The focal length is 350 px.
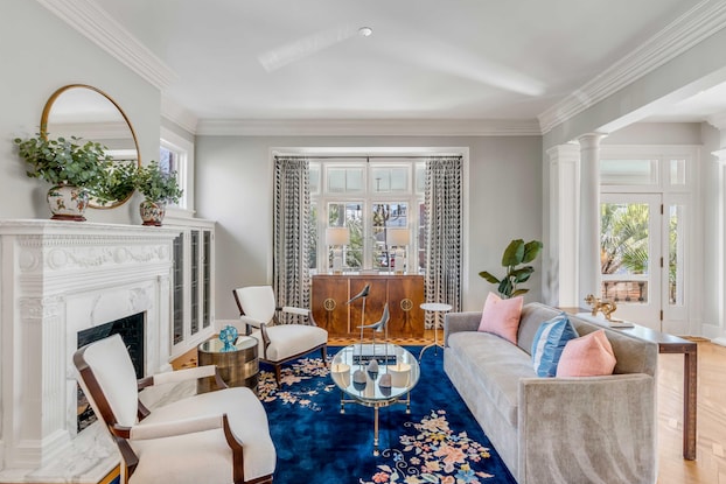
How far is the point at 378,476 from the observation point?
2.05 meters

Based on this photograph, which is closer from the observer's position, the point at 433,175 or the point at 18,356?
the point at 18,356

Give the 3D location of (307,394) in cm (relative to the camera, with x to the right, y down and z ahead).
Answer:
(-49, 135, 308)

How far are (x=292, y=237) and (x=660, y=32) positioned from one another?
4481mm

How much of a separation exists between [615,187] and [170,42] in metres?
5.67

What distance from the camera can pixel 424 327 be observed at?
4.97 metres

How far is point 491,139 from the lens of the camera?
495 cm

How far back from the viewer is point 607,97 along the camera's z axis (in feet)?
11.7

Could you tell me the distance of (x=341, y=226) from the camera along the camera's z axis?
5357mm

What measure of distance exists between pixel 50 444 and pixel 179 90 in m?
3.41

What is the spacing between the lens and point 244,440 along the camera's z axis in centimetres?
165

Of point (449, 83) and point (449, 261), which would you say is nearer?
point (449, 83)

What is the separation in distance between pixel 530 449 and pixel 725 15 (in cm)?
308

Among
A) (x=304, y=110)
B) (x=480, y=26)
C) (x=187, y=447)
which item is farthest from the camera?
(x=304, y=110)

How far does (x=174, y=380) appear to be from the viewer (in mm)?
2093

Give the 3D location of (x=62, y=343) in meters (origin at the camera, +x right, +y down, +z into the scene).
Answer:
(-1.87, 0.63, 2.17)

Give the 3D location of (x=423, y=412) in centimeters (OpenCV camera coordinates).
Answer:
(48, 136, 278)

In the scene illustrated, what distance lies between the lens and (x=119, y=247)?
8.83ft

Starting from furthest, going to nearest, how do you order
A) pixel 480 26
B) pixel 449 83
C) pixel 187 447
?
pixel 449 83 → pixel 480 26 → pixel 187 447

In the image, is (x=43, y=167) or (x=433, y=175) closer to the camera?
(x=43, y=167)

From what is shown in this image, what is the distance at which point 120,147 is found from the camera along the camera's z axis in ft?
9.32

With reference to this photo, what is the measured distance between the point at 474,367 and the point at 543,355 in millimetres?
529

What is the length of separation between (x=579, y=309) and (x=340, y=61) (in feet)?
11.3
